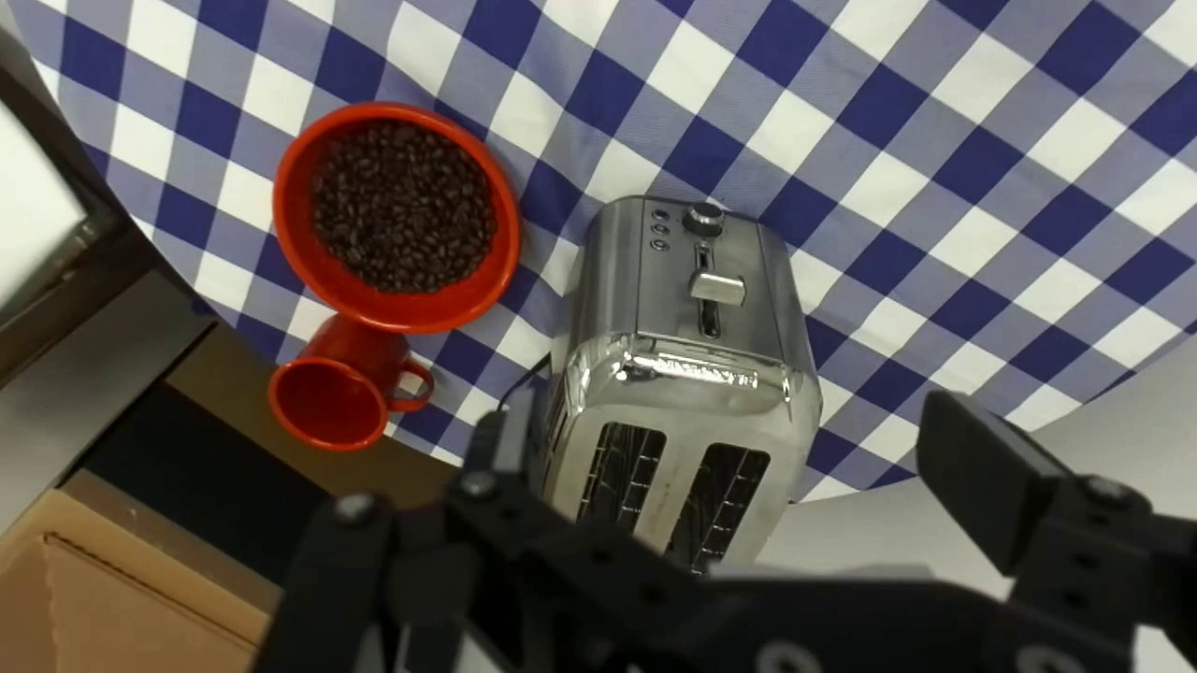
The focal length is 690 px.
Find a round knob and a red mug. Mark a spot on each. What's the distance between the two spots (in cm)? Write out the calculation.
Round knob: pixel (704, 216), depth ≈ 44.7 cm
Red mug: pixel (330, 391), depth ≈ 56.7 cm
Difference in the image plane ≈ 31.6 cm
Depth difference = 56.7 - 44.7 = 12.0 cm
Distance = sqrt(difference in the image plane^2 + depth difference^2) = sqrt(31.6^2 + 12.0^2) = 33.8 cm
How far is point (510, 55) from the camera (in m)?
0.450
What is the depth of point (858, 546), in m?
0.703
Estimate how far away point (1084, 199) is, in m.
0.472
